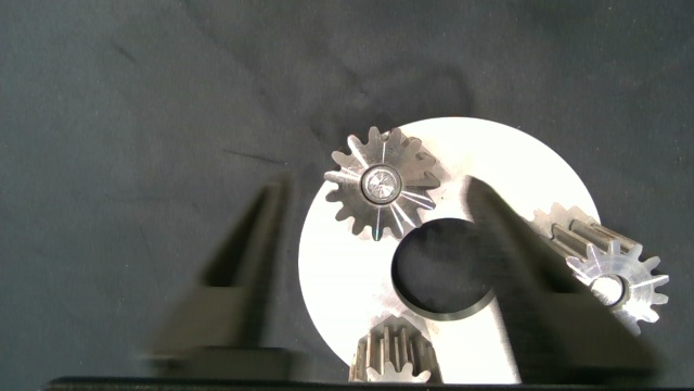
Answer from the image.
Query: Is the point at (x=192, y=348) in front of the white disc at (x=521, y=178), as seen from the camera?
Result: yes
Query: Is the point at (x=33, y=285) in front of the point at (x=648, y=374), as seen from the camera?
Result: no
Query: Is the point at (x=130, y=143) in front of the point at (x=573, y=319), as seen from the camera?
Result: no
